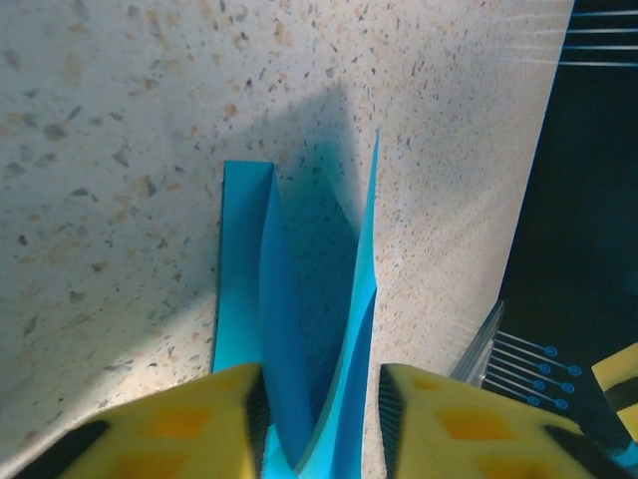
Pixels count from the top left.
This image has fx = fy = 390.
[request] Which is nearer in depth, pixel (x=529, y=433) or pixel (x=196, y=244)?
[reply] pixel (x=529, y=433)
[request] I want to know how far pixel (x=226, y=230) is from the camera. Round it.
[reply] approximately 11 cm
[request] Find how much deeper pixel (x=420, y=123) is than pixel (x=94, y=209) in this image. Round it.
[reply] approximately 11 cm
